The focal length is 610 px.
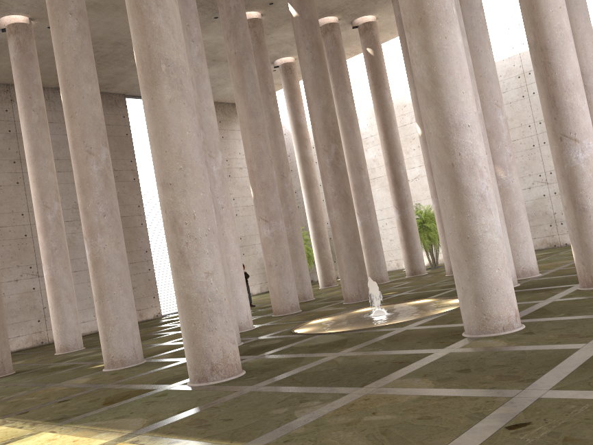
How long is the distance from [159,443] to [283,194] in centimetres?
1574

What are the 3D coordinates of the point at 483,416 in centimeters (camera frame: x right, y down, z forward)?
(155, 160, 506)

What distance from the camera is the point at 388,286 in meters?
21.3

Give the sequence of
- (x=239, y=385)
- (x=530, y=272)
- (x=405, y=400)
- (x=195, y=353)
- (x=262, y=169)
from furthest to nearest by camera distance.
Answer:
(x=262, y=169), (x=530, y=272), (x=195, y=353), (x=239, y=385), (x=405, y=400)

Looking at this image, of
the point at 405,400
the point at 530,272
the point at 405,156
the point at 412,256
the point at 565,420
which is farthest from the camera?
the point at 405,156

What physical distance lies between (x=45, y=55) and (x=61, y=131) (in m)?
4.18

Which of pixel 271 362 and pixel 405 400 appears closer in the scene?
pixel 405 400

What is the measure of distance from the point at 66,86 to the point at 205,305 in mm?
6550

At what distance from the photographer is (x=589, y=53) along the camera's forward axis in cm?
1427

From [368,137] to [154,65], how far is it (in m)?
22.6

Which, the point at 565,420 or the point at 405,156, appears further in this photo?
the point at 405,156

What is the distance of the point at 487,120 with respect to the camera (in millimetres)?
15616

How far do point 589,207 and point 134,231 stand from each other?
2068 cm

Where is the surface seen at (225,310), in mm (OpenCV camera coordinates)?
(-1054, 1298, 9050)

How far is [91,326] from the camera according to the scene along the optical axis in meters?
25.3

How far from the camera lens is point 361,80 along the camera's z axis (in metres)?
30.8

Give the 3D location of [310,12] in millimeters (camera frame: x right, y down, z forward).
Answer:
(413, -6143, 17760)

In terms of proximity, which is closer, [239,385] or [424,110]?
[239,385]

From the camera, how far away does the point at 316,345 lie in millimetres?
10672

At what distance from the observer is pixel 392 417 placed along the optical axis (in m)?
5.49

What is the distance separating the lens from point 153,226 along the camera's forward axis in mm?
28640

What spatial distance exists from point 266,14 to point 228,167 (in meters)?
11.4

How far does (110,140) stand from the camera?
2739 centimetres
